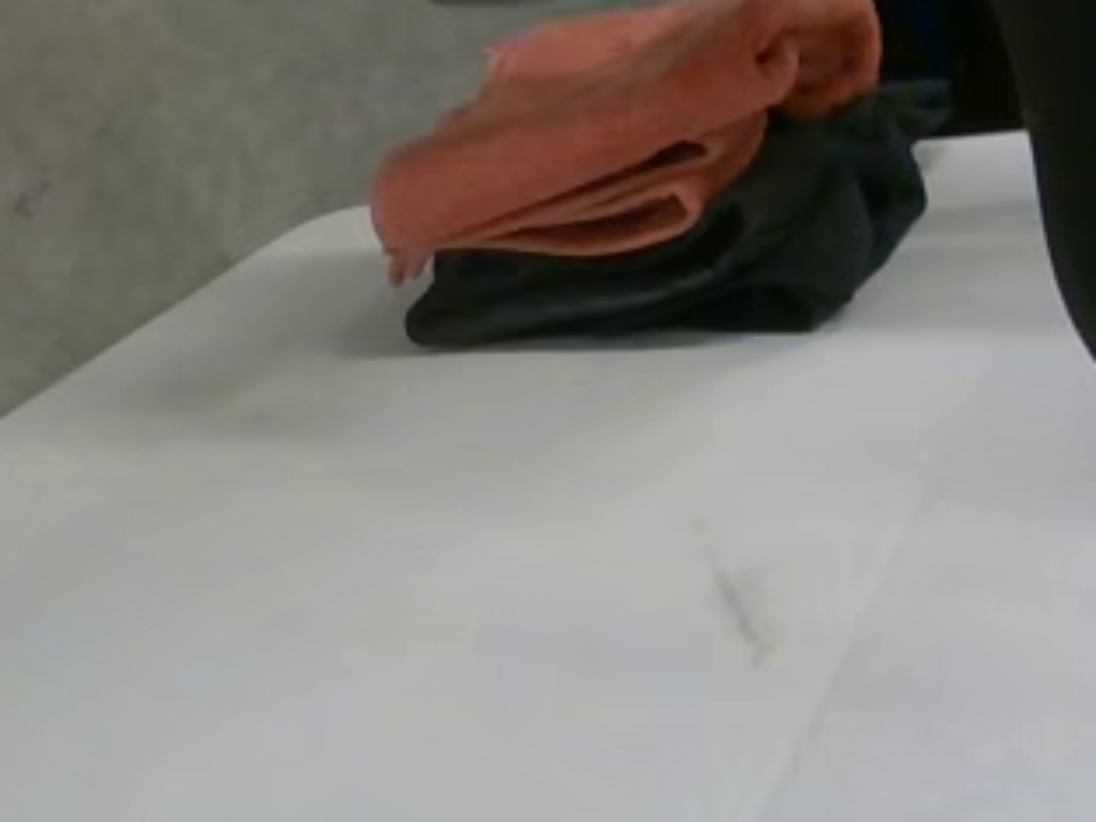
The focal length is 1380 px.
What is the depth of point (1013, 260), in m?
0.572
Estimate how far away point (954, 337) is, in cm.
52.5
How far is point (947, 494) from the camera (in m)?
0.429
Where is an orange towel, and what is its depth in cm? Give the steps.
Location: (604, 131)
Endpoints: (378, 184), (877, 73)
Span in the image = √((877 − 378)² + (184 − 73)²) = 511 px
Real span ≈ 22.4 cm
Distance from the camera = focal length × real span ÷ span in the image = 1380 × 22.4 ÷ 511 = 60.5 cm
